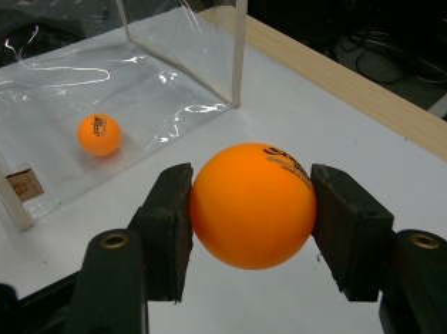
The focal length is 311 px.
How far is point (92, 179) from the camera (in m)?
0.289
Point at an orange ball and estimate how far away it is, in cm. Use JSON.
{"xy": [252, 206], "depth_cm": 7.7}
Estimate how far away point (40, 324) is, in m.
0.060
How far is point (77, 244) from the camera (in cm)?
25.0
